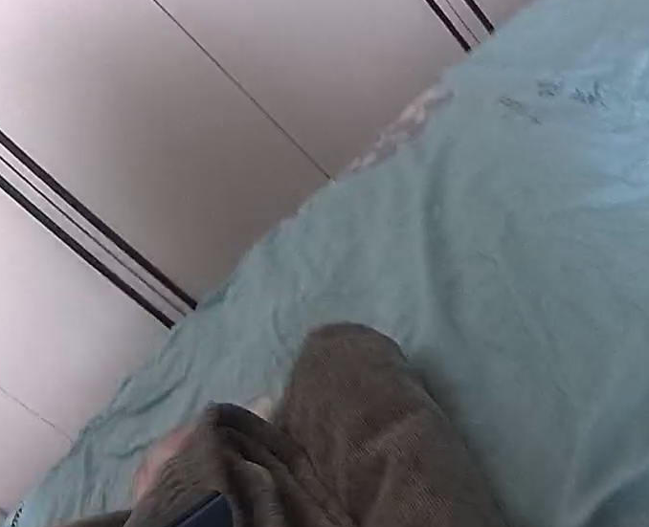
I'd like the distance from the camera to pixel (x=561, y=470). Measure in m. 0.274
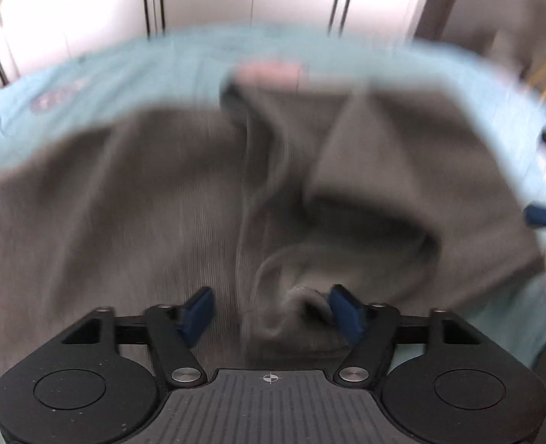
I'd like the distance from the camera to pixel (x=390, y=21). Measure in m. 1.257
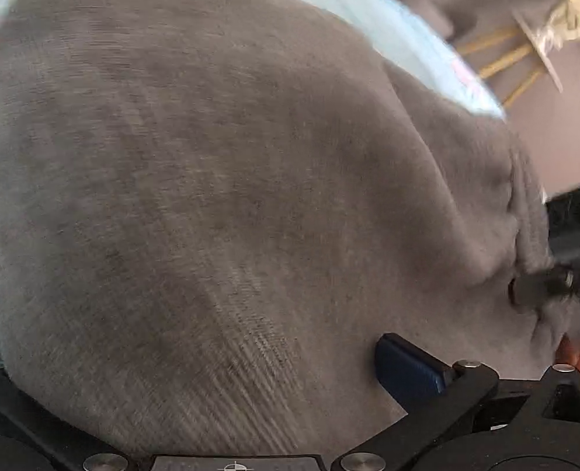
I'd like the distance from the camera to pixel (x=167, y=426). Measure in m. 0.070
